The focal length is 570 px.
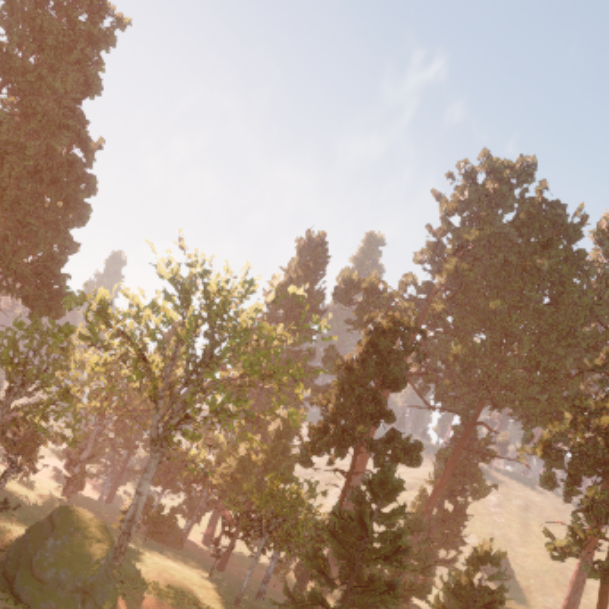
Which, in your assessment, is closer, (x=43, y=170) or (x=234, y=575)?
(x=43, y=170)

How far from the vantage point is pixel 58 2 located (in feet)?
155

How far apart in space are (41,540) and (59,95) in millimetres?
31089

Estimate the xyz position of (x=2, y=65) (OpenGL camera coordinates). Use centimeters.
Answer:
(-2172, 1657, -4342)

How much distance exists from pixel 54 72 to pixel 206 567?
40.3m

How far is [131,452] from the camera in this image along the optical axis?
6346 cm

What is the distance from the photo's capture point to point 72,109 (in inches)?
1765

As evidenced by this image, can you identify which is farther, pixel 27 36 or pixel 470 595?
pixel 27 36

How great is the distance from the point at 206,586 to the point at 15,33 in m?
42.0

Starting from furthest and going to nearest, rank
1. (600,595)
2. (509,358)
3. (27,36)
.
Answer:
(509,358)
(27,36)
(600,595)

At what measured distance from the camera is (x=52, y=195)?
43022mm

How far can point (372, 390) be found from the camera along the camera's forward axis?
38.7 m

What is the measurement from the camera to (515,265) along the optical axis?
208ft

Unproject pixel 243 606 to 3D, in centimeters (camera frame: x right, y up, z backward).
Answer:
(-427, -2131, -3693)

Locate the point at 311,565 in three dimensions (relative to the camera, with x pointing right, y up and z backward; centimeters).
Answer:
(44, -1623, -3317)

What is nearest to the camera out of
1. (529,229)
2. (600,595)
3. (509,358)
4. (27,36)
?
(600,595)

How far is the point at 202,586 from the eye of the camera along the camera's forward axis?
37.0m

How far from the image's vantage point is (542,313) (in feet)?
187

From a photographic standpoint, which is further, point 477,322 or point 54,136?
point 477,322

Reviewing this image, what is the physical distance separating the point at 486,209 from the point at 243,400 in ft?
149

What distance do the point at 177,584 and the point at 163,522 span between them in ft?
50.2

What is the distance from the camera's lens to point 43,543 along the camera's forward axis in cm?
2967

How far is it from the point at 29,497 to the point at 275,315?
35.8 metres
